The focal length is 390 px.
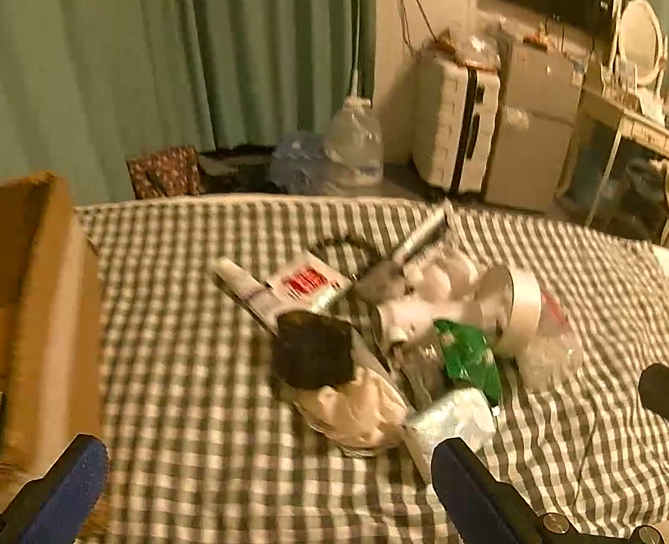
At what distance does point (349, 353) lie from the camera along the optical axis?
278 millimetres

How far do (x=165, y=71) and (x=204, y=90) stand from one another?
28.2 cm

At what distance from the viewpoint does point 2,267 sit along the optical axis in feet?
0.945

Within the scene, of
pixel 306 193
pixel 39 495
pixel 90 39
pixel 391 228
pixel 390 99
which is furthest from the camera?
pixel 390 99

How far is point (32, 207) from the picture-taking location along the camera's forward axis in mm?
269

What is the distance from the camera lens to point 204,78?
66.67 inches

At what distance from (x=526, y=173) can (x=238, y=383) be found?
170.0cm

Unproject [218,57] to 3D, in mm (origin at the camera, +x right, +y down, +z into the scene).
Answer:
(-511, -1063, 1654)

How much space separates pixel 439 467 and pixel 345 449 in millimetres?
182

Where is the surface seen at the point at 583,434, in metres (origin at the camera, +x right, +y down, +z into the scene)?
(0.224, 0.127, 0.270)

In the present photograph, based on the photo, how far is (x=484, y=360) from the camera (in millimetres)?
282

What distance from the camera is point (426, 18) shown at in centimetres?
152.8

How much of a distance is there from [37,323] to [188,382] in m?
0.145

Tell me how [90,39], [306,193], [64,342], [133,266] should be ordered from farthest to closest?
[306,193]
[90,39]
[133,266]
[64,342]

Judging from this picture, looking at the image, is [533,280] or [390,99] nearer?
[533,280]

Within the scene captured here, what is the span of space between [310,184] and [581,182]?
1.458 metres

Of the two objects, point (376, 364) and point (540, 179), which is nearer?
point (376, 364)

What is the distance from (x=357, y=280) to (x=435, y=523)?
0.235 meters

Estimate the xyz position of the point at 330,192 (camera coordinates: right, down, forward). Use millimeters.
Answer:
(-11, -320, 1560)

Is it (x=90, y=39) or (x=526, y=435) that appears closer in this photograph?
(x=526, y=435)

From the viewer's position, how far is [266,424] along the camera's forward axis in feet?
0.892

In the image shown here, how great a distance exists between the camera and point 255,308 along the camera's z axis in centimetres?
34.5

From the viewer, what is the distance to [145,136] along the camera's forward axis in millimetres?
1383
